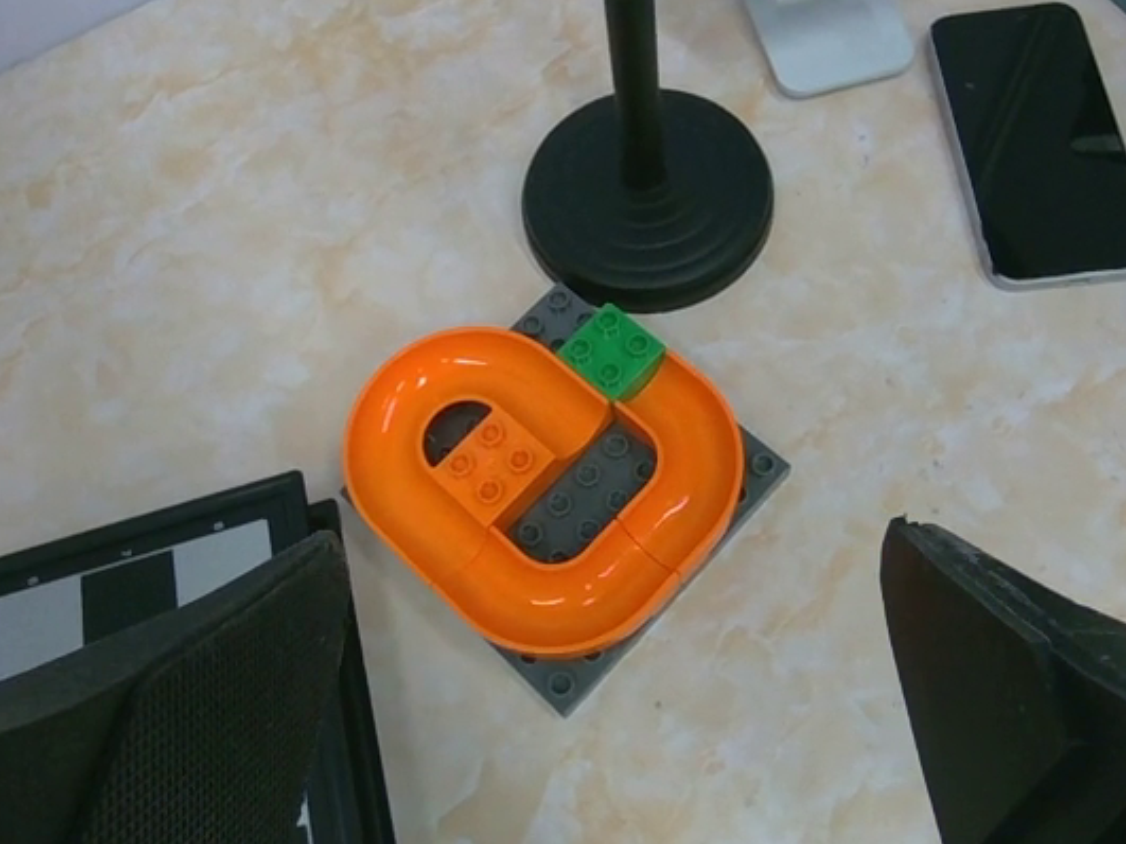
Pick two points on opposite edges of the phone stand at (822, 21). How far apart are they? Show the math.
True size ≈ 8.0 cm
Edge pixels: (748, 8), (911, 37)
Apparent size = sqrt((911 - 748)^2 + (37 - 8)^2) = 166 px
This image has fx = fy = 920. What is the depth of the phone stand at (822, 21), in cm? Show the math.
Depth = focal length * true size / apparent size = 920 * 8.0 / 166 = 44.3 cm
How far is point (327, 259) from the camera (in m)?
0.423
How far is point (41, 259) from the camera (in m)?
0.437
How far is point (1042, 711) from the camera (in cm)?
9.5
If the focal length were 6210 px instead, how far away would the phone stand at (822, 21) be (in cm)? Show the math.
Depth = focal length * true size / apparent size = 6210 * 8.0 / 166 = 299.3 cm
